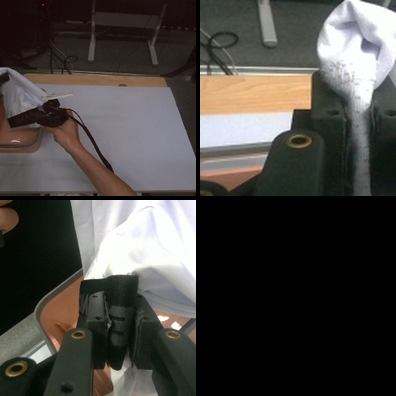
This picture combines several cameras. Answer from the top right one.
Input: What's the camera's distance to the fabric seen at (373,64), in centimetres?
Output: Roughly 8.9 cm from the viewpoint.
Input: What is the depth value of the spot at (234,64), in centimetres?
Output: Somewhere near 139.7 cm.
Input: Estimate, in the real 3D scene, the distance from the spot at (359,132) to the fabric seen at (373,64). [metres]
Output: Straight line: 0.021 m.
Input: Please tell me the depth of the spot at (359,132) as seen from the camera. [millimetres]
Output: Looks like 84 mm.
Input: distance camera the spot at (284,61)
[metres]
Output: That's 1.473 m.
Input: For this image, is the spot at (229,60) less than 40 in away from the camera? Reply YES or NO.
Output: NO
